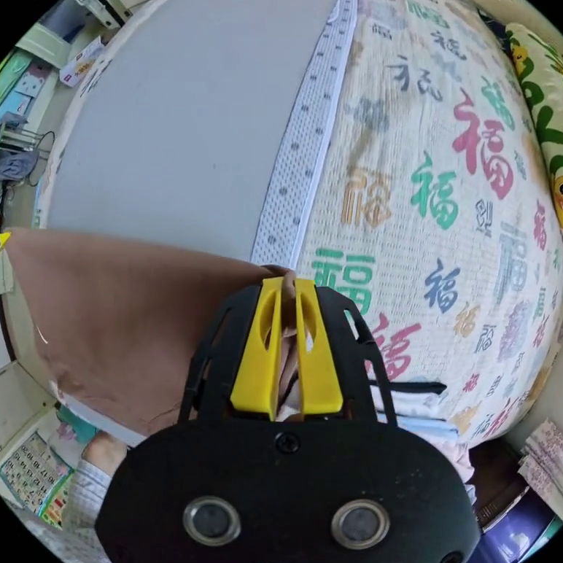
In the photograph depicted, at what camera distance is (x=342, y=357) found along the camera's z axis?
71 millimetres

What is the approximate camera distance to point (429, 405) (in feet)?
0.89

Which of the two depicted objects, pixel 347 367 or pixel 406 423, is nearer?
pixel 347 367

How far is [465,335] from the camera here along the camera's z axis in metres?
0.25

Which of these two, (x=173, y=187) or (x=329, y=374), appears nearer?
(x=329, y=374)

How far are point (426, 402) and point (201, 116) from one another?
546 millimetres

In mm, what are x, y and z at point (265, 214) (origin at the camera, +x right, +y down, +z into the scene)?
(-17, -71, 208)

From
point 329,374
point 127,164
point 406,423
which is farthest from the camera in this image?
point 406,423

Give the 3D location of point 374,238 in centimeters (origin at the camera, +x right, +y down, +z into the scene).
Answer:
(10.7, -5.1, 21.8)

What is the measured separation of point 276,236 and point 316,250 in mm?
46

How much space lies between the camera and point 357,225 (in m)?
0.21

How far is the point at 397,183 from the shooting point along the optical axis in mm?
205

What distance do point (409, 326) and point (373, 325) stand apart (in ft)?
0.19

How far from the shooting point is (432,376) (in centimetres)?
26.0

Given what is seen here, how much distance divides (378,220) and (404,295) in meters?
0.10

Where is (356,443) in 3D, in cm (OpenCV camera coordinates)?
(2.0, 4.3, 4.2)

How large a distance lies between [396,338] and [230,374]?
251 millimetres

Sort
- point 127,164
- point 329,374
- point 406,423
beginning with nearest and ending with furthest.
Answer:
point 329,374 → point 127,164 → point 406,423

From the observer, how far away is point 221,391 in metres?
0.06

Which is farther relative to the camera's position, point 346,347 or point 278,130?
point 278,130

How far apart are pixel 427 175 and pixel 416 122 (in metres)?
0.08

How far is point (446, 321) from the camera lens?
243 millimetres

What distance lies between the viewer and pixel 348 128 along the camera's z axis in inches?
7.58
